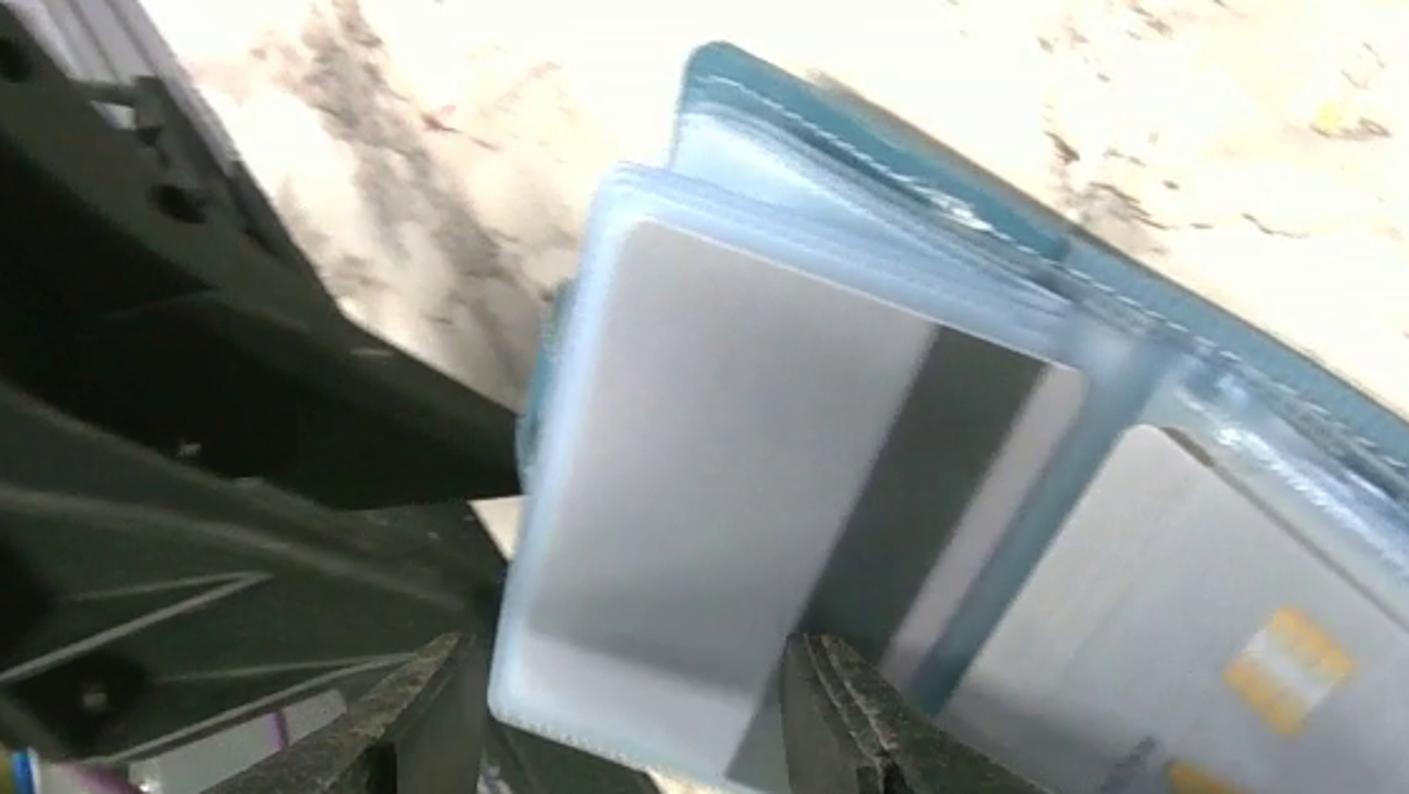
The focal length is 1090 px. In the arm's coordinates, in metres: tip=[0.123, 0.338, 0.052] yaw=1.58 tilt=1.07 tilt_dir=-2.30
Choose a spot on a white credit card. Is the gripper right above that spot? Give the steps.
White credit card: at (1199, 687)
Where the gripper would land: (656, 648)
Error right in the image: about 0.063 m
Error up in the image: about 0.008 m, after correcting for the viewing angle (in raw pixels, the point is below the landing spot)
Image right, in the arm's axes = (cos(yaw), sin(yaw)) = (cos(1.58), sin(1.58)) = (-0.009, 1.000)
Image up, in the arm's axes = (-sin(yaw), cos(yaw)) = (-1.000, -0.009)
Move = error right * image right + error up * image up = 0.063 * (-0.009, 1.000) + 0.008 * (-1.000, -0.009) = (-0.009, 0.063) m
Target = tip + move = (0.123, 0.338) + (-0.009, 0.063) = (0.114, 0.401) m
Length of the move = sqrt((-0.009)^2 + 0.063^2) = 0.064 m
Lined up (within 0.02 m)? 0.064 >= 0.02, so no
